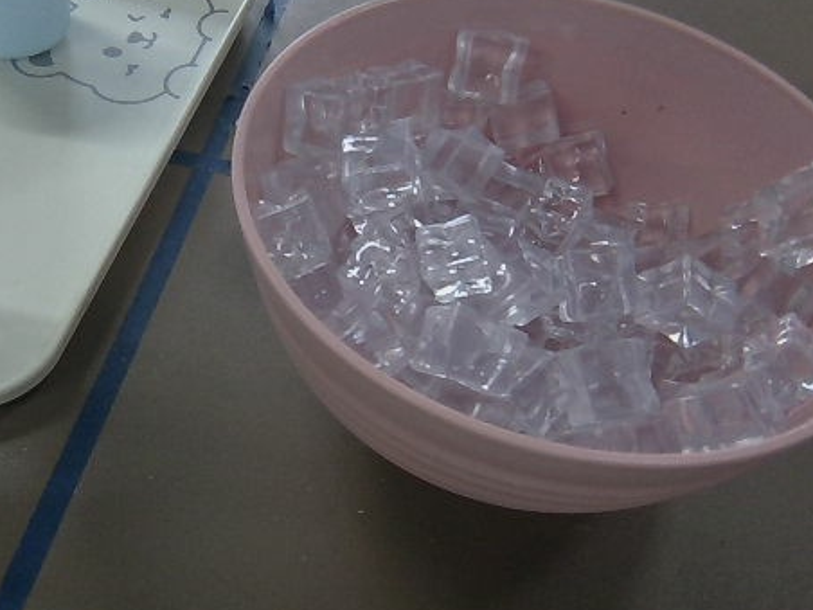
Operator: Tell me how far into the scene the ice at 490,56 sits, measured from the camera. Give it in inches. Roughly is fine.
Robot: 12 inches
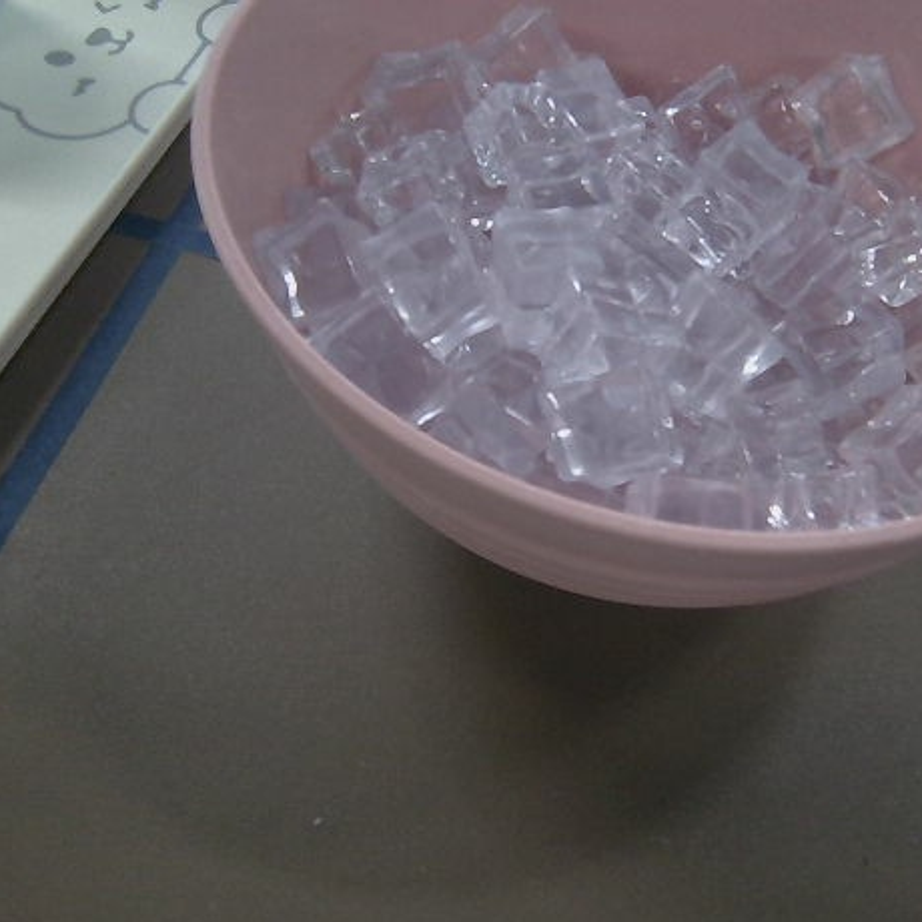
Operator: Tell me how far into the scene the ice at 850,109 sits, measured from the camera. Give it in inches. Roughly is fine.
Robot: 10 inches
